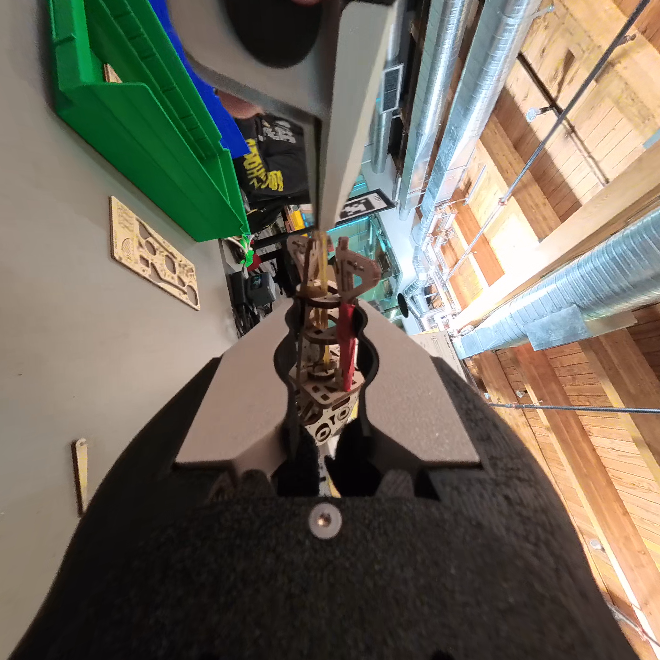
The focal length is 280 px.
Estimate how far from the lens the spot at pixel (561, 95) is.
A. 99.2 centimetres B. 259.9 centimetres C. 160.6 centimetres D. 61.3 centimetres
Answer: B
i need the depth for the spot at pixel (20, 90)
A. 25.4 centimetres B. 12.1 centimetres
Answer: A
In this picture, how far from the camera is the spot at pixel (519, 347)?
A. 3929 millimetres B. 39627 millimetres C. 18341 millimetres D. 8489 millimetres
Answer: A
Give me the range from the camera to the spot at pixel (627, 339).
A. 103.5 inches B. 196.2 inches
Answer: A
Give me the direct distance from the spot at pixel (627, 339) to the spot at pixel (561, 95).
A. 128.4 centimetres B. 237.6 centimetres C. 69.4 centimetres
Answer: B
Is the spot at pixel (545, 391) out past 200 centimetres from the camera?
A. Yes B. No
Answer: A
